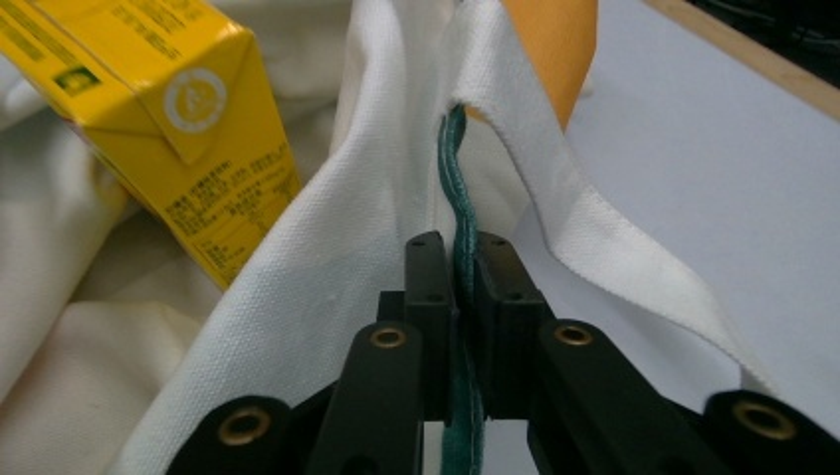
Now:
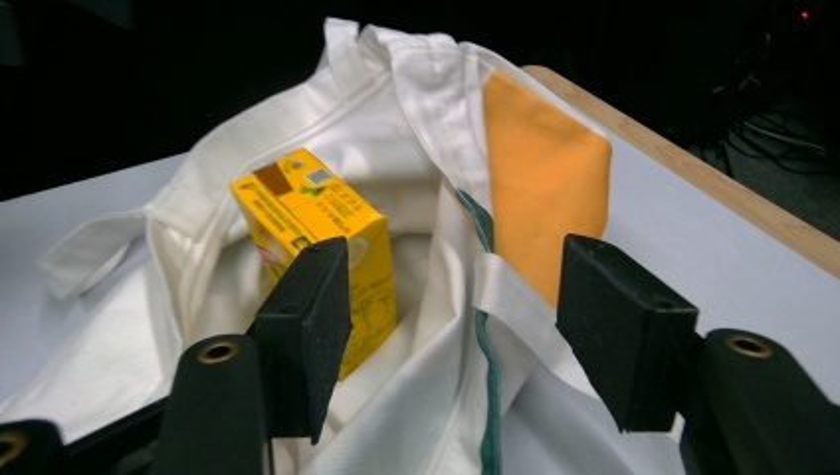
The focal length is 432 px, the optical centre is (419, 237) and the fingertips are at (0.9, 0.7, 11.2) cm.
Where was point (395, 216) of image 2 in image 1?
[301, 75]
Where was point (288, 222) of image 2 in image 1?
[52, 44]
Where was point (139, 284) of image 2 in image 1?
out of view
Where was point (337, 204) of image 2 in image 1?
[155, 10]
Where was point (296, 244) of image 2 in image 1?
[65, 82]
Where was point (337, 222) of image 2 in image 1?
[154, 41]
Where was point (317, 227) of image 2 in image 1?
[115, 51]
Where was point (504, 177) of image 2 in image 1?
out of view
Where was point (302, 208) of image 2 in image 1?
[83, 20]
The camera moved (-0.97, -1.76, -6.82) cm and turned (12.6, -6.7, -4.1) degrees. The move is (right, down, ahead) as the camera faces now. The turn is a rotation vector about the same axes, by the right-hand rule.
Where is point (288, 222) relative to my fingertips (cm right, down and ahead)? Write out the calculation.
Same point in image 1: (52, 44)
Lens distortion: small
Without the rotation = (52, 44) rotated by (-12.6, 6.7, 4.1) degrees = (162, 140)
Disparity in x = 162 - 288 = -126 px
Pixels from centre = 162 - 419 = -257 px
Depth = (focal length · move right - pixels from centre · move ahead) / disparity = (432 · (-0.97) - (-257) · (-6.82)) / (-126) = (-419.04 - 1752.74) / (-126) = -2171.78 / (-126) = 17.2 cm
Right of the camera = (x - centre x) · depth / focal length = (288 - 419) · 17.2 / 432 = -5.2 cm
Down from the camera = (y - centre y) · depth / focal length = (222 - 237) · 17.2 / 432 = -0.6 cm
From the fingertips = (right, down, depth) - fingertips = (-5.2, -0.6, 17.2) - (0.9, 0.7, 11.2) = (-6.1, -1.3, 6.0) cm
If I closed now, would that point be between the fingertips? no
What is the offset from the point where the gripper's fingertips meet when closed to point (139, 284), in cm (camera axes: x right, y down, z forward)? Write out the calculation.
Same point in image 1: out of view, so can't triangulate
Depth ≈ 20.5 cm
Right of the camera = (x - centre x) · depth / focal length = (139 - 419) · 20.5 / 432 = -13.3 cm
Down from the camera = (y - centre y) · depth / focal length = (284 - 237) · 20.5 / 432 = 2.2 cm
From the fingertips = (right, down, depth) - fingertips = (-13.3, 2.2, 20.5) - (0.9, 0.7, 11.2) = (-14.2, 1.5, 9.3) cm
If I closed now, would that point be between the fingertips? no
